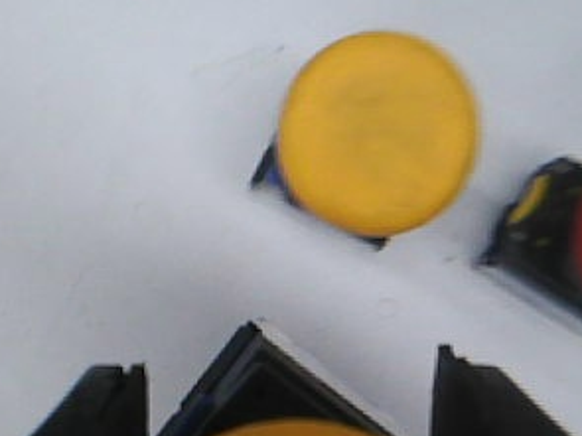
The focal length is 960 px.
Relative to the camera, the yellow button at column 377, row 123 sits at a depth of 174 mm.
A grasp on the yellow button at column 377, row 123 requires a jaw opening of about 36 mm.
